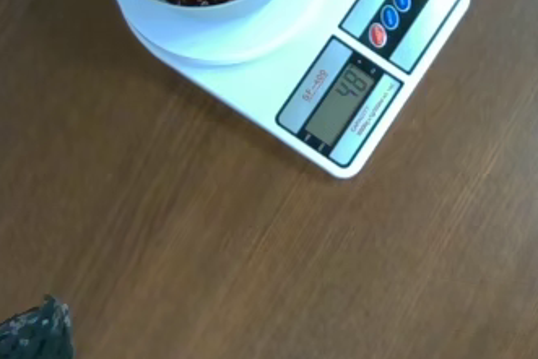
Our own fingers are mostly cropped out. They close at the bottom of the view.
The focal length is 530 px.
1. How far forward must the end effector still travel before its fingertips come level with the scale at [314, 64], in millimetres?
About 258mm.
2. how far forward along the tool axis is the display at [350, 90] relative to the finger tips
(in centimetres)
Around 25.1cm forward.
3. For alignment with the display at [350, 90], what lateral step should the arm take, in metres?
Probably 0.017m to the right.
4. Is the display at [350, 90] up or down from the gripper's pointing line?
You'd move down.
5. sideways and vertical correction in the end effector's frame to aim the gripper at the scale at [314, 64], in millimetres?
Move the gripper 6mm to the left and 24mm down.
